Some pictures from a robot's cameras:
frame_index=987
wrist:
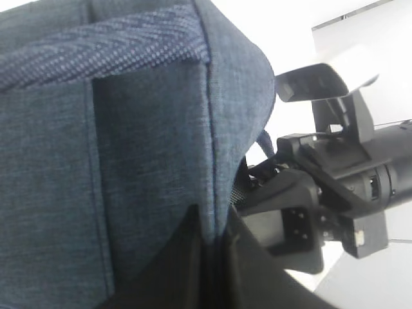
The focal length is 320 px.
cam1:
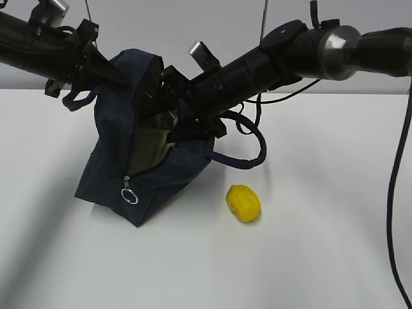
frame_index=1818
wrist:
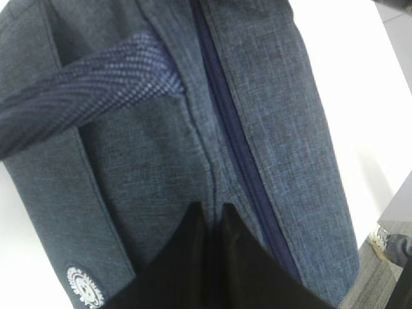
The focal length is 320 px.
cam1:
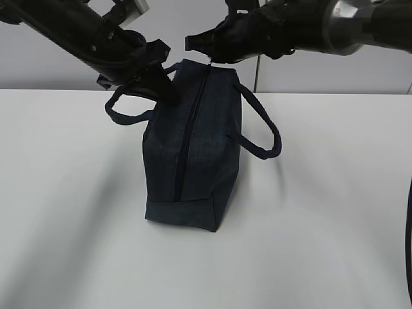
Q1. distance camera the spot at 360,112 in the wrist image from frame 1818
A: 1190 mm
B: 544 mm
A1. B

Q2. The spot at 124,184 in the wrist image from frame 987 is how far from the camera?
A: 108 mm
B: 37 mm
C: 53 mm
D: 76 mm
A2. A

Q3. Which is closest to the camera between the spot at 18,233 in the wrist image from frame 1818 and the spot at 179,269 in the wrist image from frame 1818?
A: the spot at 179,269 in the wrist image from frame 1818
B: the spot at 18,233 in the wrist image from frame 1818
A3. A

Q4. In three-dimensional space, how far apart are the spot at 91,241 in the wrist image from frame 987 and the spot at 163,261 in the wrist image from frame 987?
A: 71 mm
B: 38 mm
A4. B

